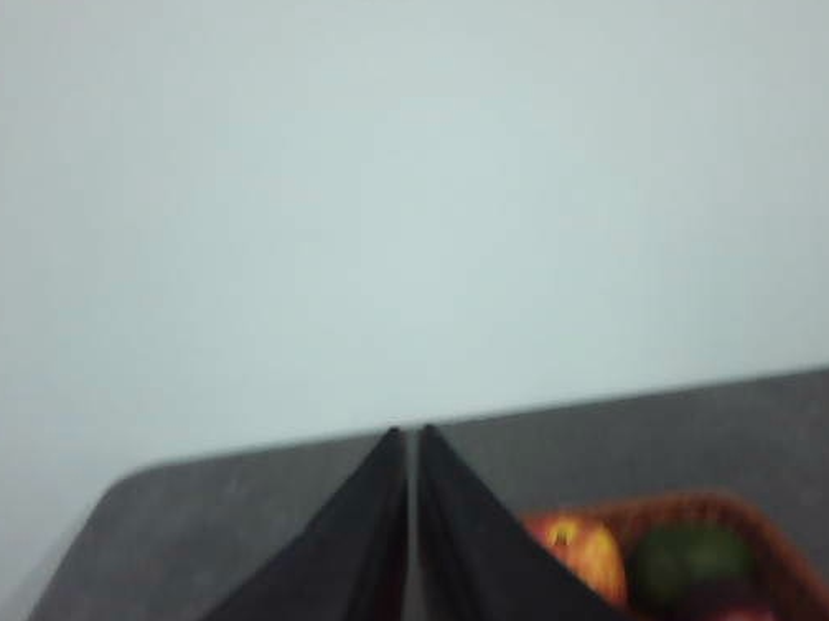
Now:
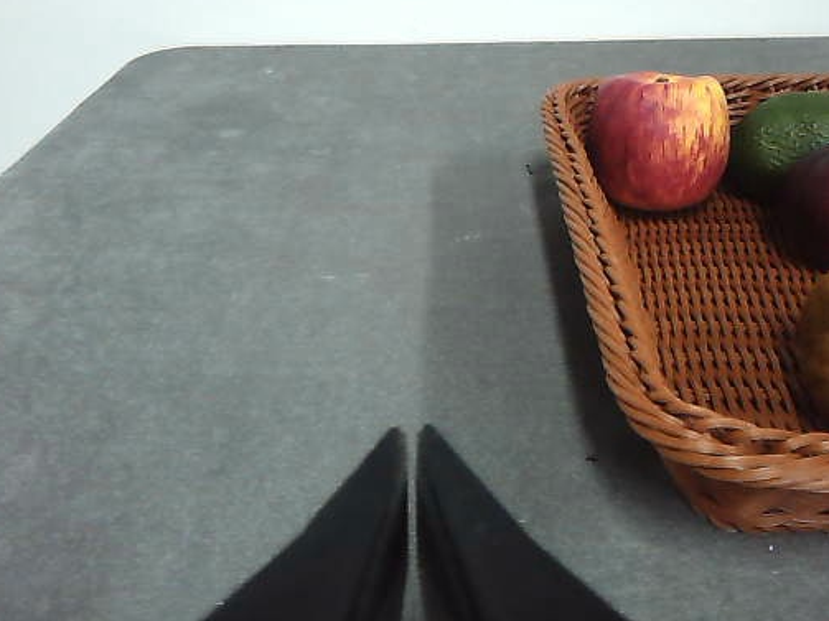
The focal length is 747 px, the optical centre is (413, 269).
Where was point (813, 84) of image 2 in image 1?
[684, 507]
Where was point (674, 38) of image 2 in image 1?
[577, 403]
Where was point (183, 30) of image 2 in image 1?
[152, 452]
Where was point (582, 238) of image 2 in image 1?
out of view
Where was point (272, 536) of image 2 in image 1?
out of view
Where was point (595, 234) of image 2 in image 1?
out of view
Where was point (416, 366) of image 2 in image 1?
out of view
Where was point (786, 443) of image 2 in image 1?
out of view
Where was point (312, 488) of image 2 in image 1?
out of view
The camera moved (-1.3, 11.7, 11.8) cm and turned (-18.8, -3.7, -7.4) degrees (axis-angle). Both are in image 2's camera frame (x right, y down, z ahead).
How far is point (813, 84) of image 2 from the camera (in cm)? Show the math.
Same point in image 1: (684, 507)
Lens distortion: small
Without the rotation = (684, 507) rotated by (18.8, 3.7, 7.4) degrees = (707, 292)
Parallax in y = 292 - 84 = 208 px
Pixels from centre = 292 - 269 = 23 px
Depth = (focal length * move down - pixels from centre * move ahead) / parallax = (747 * 11.7 - 23 * 11.8) / 208 = (8739.9 - 271.4) / 208 = 8468.5 / 208 = 40.7 cm
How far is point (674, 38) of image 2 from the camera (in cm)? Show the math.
Same point in image 1: (577, 403)
Lens distortion: small
Without the rotation = (577, 403) rotated by (18.8, 3.7, 7.4) degrees = (624, 180)
Parallax in y = 180 - 38 = 142 px
Pixels from centre = 180 - 269 = -89 px
Depth = (focal length * move down - pixels from centre * move ahead) / parallax = (747 * 11.7 - (-89) * 11.8) / 142 = (8739.9 - (-1050.2)) / 142 = 9790.1 / 142 = 68.9 cm
